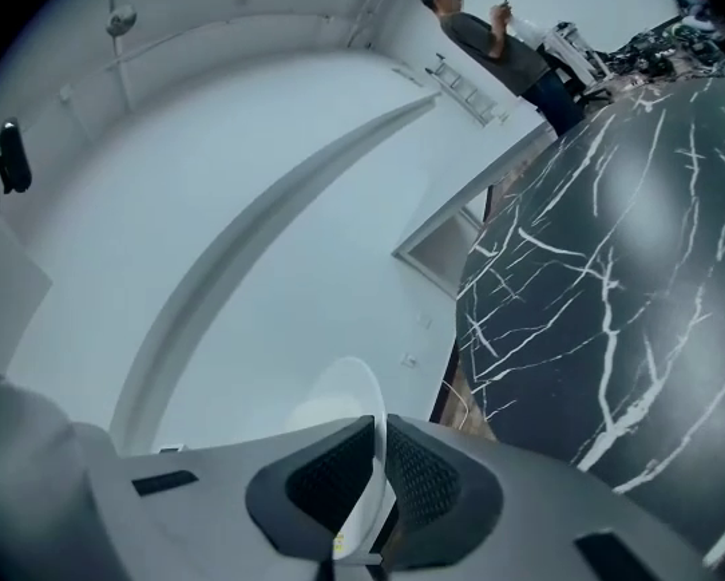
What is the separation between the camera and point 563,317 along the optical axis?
0.168 m

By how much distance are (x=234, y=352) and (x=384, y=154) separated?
1785mm

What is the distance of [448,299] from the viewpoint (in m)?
1.288

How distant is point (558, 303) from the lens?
18.4cm

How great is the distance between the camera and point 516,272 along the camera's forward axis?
28.0 centimetres

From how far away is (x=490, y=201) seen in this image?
2029 mm

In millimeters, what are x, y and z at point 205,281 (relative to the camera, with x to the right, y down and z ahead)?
(-725, -54, 821)

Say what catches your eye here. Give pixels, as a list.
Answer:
- marble table [649,276]
- plate [356,402]
- person [488,27]

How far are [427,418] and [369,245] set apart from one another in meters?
1.061

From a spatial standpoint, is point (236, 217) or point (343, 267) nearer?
point (236, 217)

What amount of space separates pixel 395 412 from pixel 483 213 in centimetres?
207.2

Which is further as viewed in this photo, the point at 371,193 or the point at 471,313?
the point at 371,193

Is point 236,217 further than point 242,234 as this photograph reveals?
No

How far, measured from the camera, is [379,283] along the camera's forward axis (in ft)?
3.748

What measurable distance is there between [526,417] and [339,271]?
1.006m

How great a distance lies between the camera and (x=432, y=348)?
1.119 meters

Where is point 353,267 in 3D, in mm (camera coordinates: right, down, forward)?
(-49, -130, 1117)

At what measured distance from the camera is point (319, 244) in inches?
42.87
